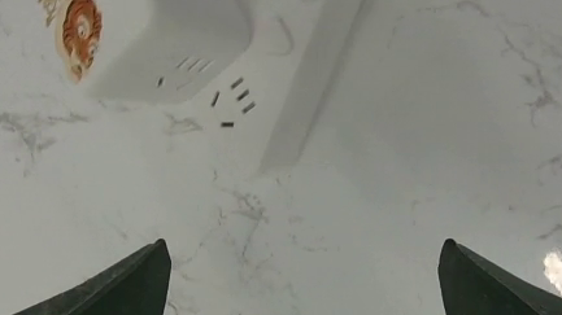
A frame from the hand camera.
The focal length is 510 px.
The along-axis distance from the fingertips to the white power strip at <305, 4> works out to one hundred ten millimetres.
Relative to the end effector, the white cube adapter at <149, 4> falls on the left.
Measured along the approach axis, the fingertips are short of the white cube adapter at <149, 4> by seventy-eight millimetres.
